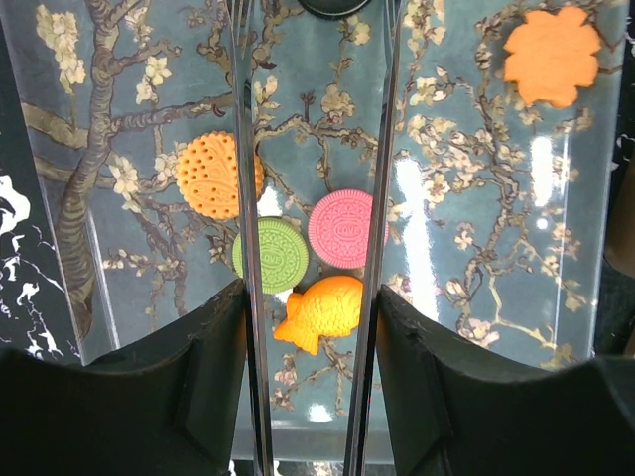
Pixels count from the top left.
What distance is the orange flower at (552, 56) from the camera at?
~17.8 cm
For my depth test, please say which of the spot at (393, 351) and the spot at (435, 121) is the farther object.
the spot at (435, 121)
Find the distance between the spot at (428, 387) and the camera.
~7.8 cm
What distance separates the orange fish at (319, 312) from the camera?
~21.6 cm
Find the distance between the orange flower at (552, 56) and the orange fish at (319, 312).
~17.0 cm
